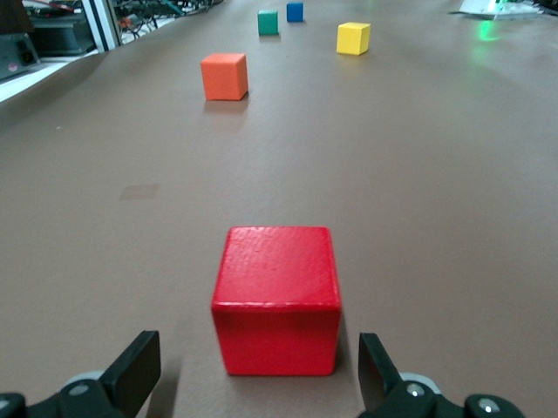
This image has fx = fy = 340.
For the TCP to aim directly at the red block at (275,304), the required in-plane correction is 1 centimeter to the right and 3 centimeters up.
